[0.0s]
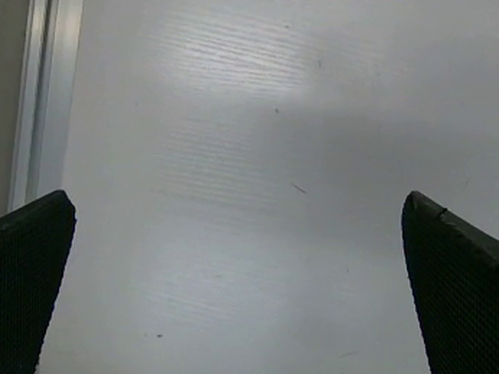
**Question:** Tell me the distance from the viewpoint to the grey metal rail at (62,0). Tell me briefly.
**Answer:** Looks like 42.0 cm.

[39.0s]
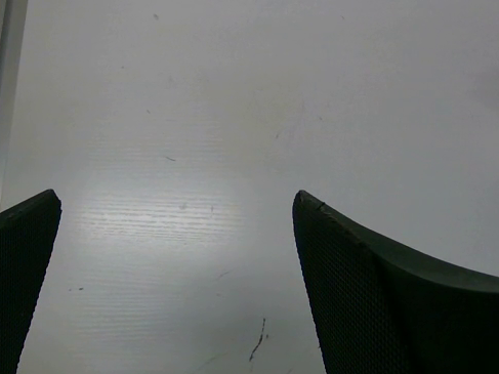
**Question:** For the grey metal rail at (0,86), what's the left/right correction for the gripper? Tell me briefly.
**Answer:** Looks like 21.4 cm to the left.

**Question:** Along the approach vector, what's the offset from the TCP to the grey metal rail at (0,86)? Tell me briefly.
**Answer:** Something like 26.6 cm.

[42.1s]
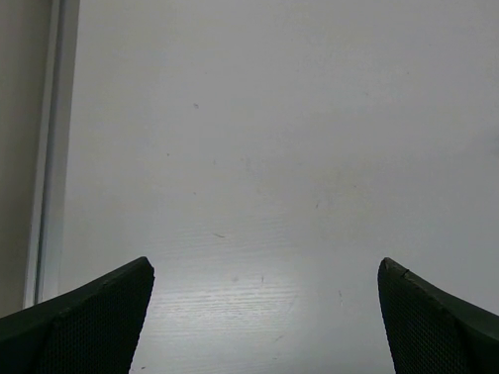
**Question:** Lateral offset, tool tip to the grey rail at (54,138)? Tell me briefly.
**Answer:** 27.6 cm to the left.

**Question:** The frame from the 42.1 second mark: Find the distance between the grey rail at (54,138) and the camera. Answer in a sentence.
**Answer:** The camera is 48.0 cm from the grey rail at (54,138).

